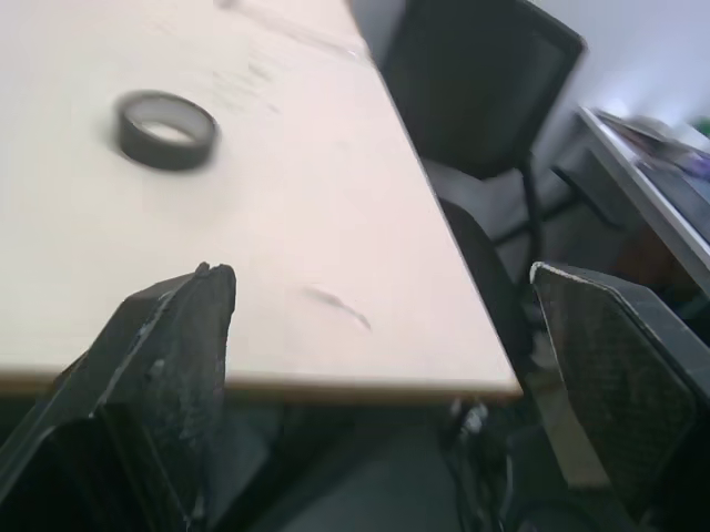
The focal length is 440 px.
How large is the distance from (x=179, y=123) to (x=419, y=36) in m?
0.73

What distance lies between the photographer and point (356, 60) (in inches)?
20.13

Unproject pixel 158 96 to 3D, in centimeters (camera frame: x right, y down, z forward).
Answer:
(-11.6, -10.0, 25.6)

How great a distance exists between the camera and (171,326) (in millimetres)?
68

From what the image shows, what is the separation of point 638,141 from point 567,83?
343 mm

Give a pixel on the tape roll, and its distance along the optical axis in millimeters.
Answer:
[166, 130], 252 millimeters

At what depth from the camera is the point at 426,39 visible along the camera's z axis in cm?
84.5

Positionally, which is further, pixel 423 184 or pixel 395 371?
pixel 423 184

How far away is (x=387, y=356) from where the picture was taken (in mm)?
231

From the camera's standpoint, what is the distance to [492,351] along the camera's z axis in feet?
0.88

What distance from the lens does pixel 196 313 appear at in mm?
79

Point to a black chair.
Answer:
(477, 89)

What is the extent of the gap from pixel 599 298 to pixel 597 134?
1152 millimetres

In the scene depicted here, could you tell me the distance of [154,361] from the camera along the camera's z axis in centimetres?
6.2

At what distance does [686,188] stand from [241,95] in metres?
1.08

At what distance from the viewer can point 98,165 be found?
22.6 centimetres

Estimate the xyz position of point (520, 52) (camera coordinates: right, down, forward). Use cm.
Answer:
(32.8, -42.3, 85.2)

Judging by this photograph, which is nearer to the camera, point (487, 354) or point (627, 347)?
point (627, 347)
